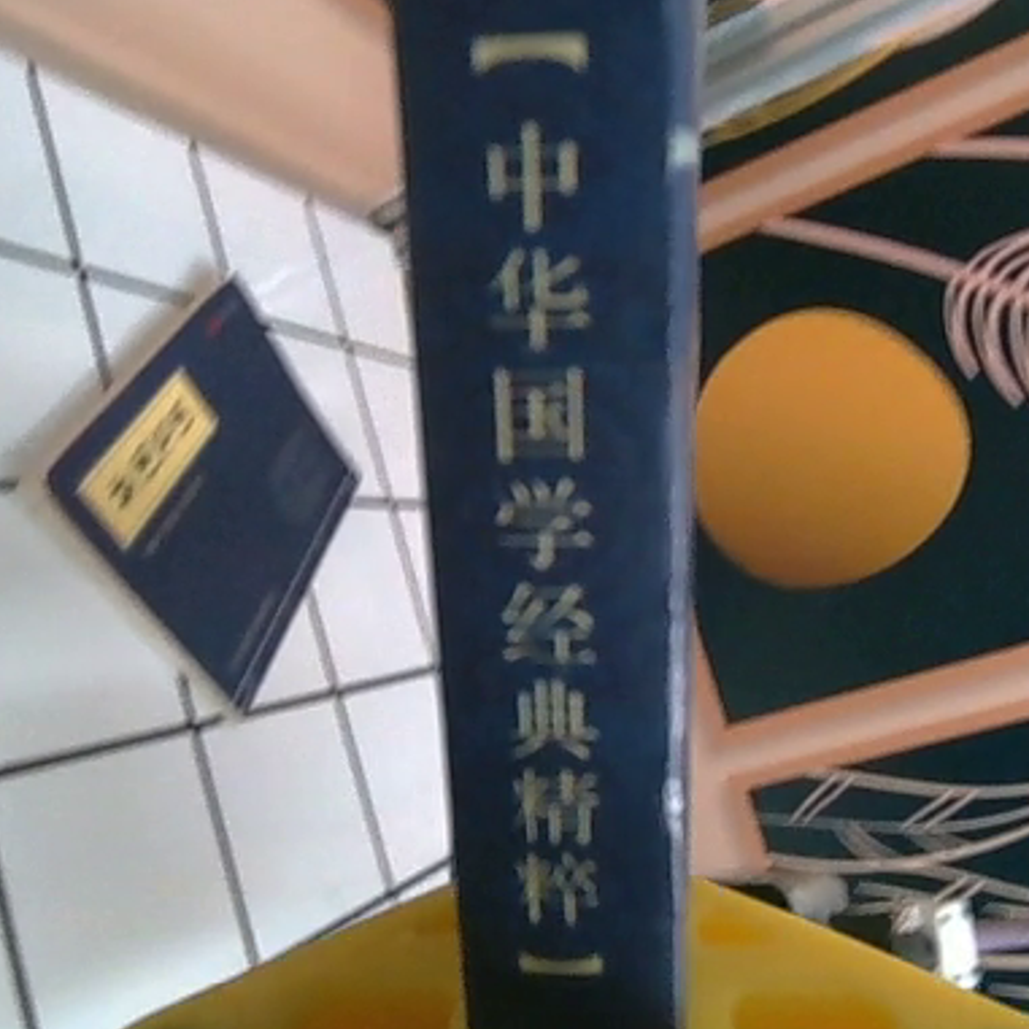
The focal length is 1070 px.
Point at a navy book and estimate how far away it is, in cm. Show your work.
Location: (201, 482)
Endpoints: (126, 379), (308, 582)
Size in the image = sqrt((308 - 126)**2 + (582 - 379)**2) = 273 px
Real size ~ 12.7 cm
Distance from the camera = focal length * real size / size in the image = 1070 * 12.7 / 273 = 49.8 cm
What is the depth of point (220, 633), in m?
0.45
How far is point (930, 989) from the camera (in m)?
0.07
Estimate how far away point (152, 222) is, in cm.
50.7
